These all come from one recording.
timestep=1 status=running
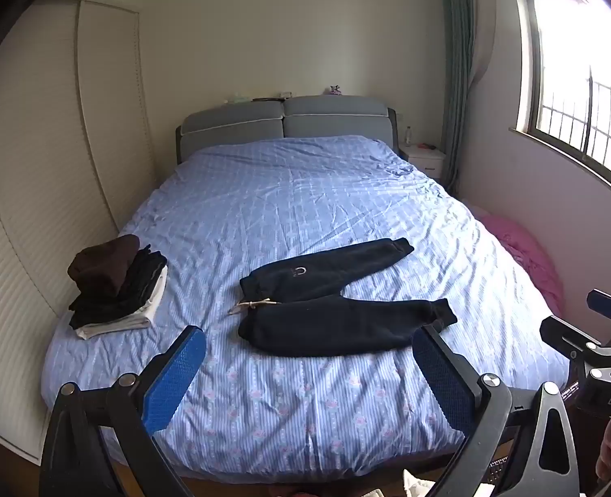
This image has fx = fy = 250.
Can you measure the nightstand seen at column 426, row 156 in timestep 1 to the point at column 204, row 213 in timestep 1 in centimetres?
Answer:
194.7
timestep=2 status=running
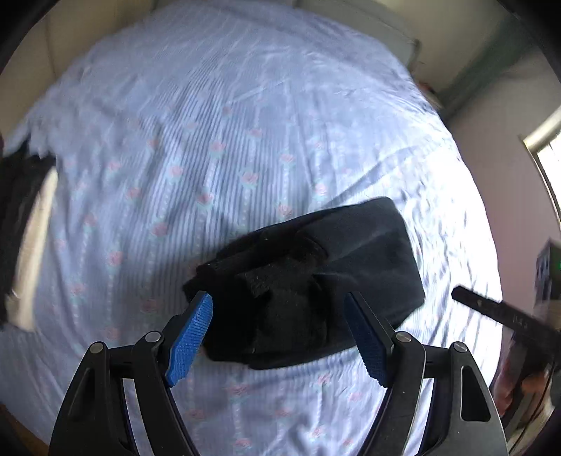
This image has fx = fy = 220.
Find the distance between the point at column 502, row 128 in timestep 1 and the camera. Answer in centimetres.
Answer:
128.3
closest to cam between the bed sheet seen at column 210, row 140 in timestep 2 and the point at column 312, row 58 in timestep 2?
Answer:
bed sheet seen at column 210, row 140 in timestep 2
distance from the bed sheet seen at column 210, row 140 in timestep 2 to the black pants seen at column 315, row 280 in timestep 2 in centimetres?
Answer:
24.0
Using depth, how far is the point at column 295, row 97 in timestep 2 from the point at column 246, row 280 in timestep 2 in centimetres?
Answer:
37.4
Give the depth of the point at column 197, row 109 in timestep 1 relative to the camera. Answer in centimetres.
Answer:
193.7
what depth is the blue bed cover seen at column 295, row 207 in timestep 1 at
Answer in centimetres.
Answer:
101.3
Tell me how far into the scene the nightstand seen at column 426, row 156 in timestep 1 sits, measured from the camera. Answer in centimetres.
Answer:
198.8
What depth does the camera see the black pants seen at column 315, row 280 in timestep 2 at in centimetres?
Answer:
17.3
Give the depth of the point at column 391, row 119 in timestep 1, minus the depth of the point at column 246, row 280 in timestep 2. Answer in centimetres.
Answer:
169.2
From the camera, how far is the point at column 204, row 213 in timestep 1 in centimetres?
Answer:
103.1
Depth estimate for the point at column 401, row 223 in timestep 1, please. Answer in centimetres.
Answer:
89.7
